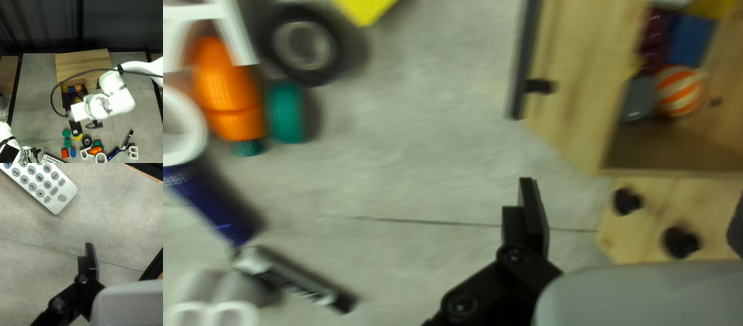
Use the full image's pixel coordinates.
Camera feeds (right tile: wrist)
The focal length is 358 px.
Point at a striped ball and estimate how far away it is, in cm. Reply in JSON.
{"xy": [679, 90], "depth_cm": 32.8}
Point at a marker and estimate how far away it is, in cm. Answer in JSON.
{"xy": [299, 281], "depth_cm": 34.9}
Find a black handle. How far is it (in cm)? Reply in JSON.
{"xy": [520, 67], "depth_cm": 25.2}
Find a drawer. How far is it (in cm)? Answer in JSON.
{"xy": [570, 81], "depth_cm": 24.5}
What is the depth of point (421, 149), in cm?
34.2
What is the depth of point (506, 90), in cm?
34.1
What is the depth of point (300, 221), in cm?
33.7
